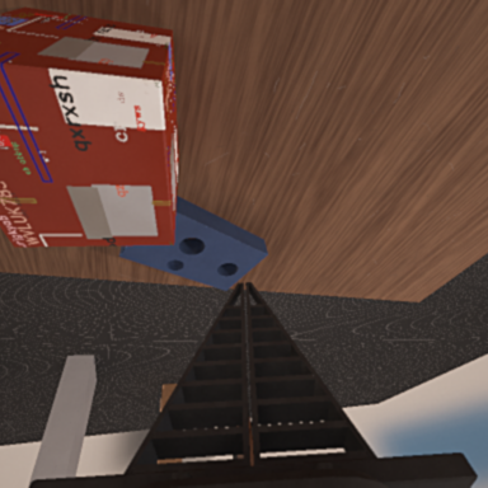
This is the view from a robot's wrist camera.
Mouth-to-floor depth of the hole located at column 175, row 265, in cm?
0.7
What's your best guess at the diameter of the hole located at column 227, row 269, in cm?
2.2
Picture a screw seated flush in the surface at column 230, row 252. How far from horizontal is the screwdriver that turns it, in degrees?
90
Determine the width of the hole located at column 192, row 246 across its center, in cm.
2.3
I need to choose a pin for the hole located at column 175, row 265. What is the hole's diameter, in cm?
1.6
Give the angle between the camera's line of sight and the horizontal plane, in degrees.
43
